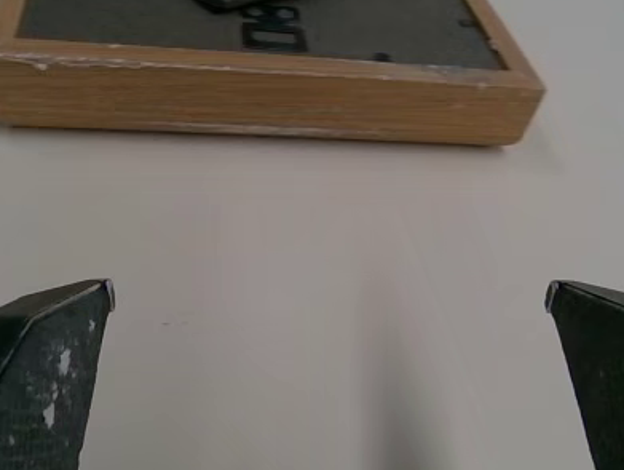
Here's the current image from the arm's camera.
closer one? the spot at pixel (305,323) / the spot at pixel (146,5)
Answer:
the spot at pixel (305,323)
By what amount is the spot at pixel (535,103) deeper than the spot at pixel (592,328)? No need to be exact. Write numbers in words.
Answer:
twelve centimetres
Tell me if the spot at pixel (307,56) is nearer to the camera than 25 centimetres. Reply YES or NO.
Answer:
YES
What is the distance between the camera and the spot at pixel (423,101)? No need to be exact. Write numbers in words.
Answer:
twenty centimetres
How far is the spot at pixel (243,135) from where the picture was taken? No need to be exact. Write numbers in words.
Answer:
twenty-one centimetres
